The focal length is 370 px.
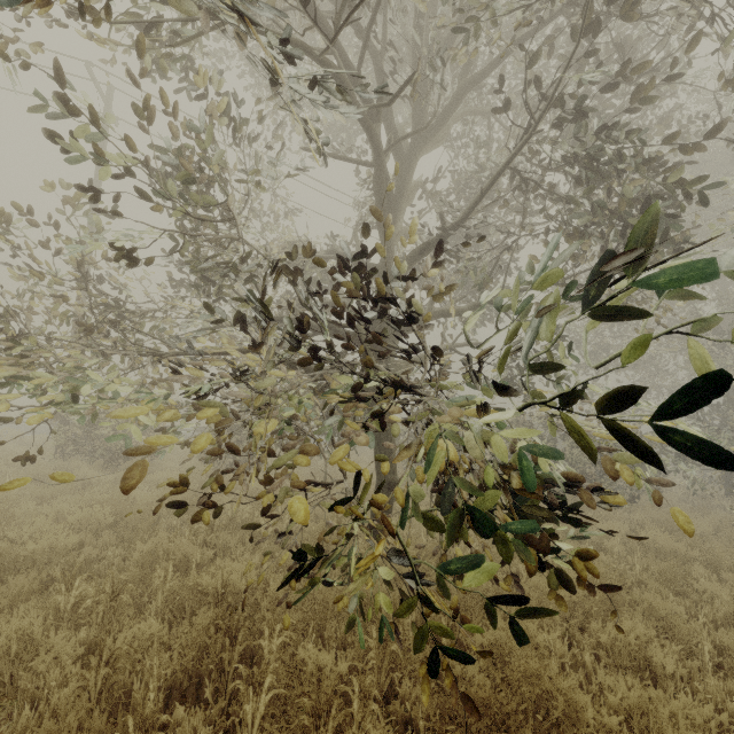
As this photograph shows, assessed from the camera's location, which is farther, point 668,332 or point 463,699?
point 463,699

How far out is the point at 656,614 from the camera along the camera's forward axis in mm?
5258

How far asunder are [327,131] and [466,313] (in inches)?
452

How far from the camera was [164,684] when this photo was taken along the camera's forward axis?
3.21 m

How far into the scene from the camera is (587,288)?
105 centimetres

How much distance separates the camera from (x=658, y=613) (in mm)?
5160

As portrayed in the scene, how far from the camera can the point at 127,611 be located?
401 centimetres

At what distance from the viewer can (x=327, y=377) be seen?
152 inches

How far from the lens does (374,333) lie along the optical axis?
259 centimetres

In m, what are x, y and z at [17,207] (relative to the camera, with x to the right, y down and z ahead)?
(-4.51, -2.06, 4.73)

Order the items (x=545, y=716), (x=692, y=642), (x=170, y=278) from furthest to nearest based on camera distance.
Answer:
(x=170, y=278)
(x=692, y=642)
(x=545, y=716)

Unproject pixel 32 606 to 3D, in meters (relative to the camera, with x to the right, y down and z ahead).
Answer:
(-3.43, 2.45, 3.76)

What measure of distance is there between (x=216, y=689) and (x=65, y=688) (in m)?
1.16

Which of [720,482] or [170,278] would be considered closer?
[170,278]

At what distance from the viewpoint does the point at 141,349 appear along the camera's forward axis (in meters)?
6.33

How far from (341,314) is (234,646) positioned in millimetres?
3163

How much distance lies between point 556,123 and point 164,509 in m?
9.22

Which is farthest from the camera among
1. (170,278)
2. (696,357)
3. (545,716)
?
(170,278)

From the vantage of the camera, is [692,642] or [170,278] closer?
[692,642]

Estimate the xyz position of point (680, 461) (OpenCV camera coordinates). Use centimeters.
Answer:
(1024, 309, 1198)

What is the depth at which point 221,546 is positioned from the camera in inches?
233

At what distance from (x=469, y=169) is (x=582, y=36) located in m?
4.83

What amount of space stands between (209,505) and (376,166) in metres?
5.67
